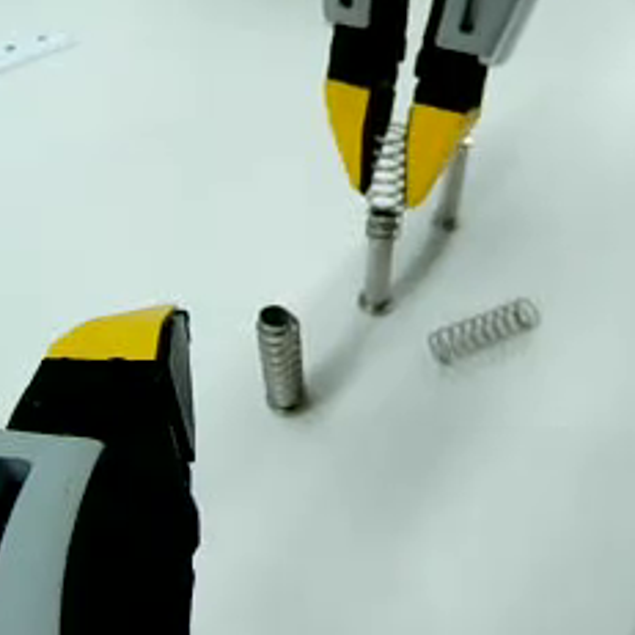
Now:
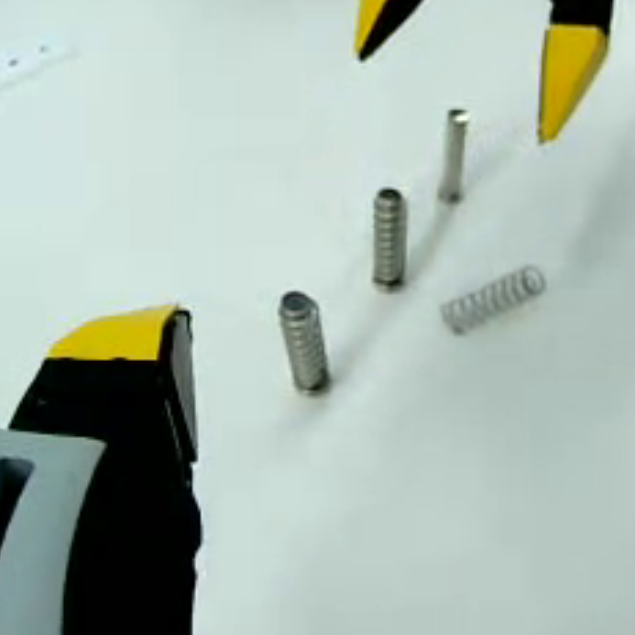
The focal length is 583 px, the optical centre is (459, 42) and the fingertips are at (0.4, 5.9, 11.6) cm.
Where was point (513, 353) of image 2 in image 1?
[503, 385]
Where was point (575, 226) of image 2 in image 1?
[572, 258]
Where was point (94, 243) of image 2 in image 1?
[81, 234]
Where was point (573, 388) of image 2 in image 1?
[561, 425]
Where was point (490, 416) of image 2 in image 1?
[475, 449]
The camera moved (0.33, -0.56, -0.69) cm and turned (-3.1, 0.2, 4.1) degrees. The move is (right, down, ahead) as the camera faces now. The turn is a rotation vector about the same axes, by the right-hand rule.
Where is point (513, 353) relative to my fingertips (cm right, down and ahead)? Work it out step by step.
Same point in image 1: (503, 385)
Lens distortion: too large to triangulate
Estimated depth ≈ 24.0 cm
Right of the camera ≈ 2.5 cm
Down from the camera ≈ 14.3 cm
Offset = (right, down, depth) - fingertips = (2.5, 14.3, 24.0) - (0.4, 5.9, 11.6) = (2.1, 8.4, 12.4) cm
Between the fingers? no
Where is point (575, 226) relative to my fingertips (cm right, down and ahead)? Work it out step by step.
Same point in image 1: (572, 258)
Lens distortion: too large to triangulate
Estimated depth ≈ 32.1 cm
Right of the camera ≈ 6.8 cm
Down from the camera ≈ 10.7 cm
Offset = (right, down, depth) - fingertips = (6.8, 10.7, 32.1) - (0.4, 5.9, 11.6) = (6.4, 4.8, 20.5) cm
Between the fingers? no
